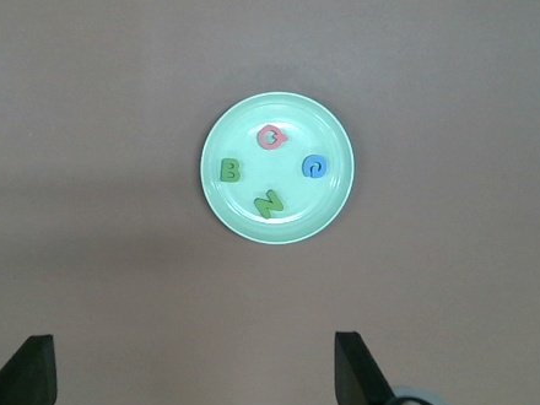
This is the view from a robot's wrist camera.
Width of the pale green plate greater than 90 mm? yes
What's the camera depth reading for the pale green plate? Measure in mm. 637 mm
